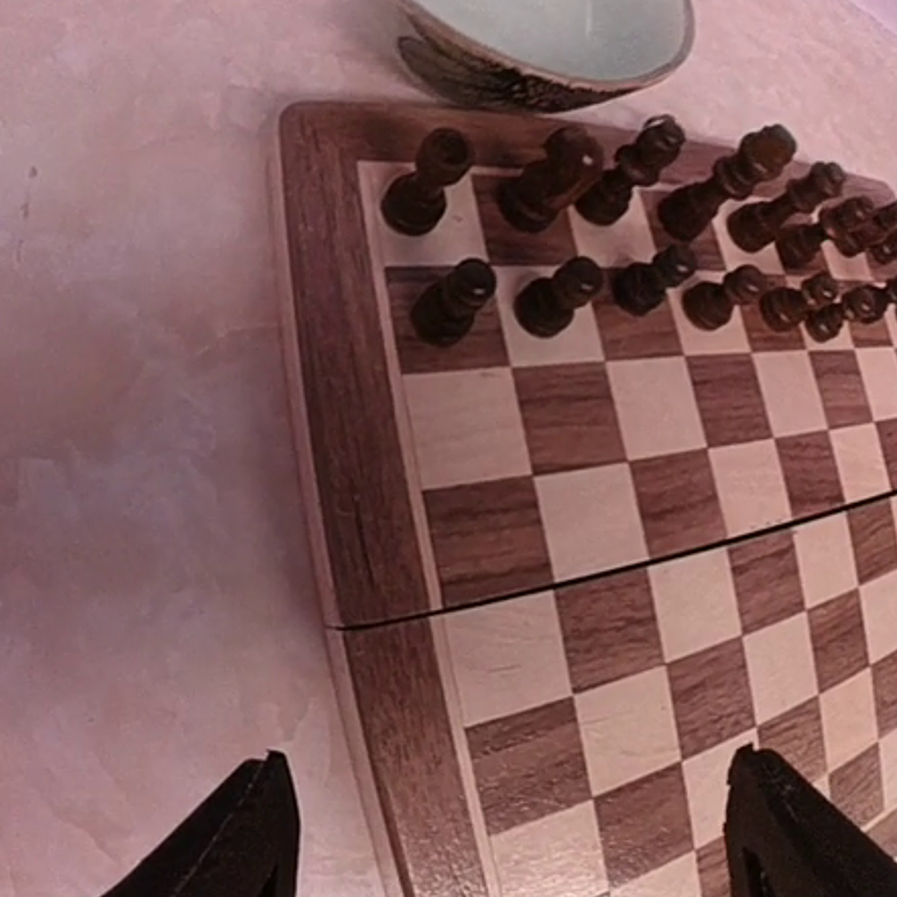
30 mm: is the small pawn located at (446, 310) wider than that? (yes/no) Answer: No
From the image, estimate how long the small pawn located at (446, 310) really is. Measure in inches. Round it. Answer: ~1 in
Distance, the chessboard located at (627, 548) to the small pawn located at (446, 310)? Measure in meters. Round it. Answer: ~0.08 m
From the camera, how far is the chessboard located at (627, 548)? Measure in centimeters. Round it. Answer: ~19 cm
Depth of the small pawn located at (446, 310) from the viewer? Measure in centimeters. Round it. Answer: ~18 cm
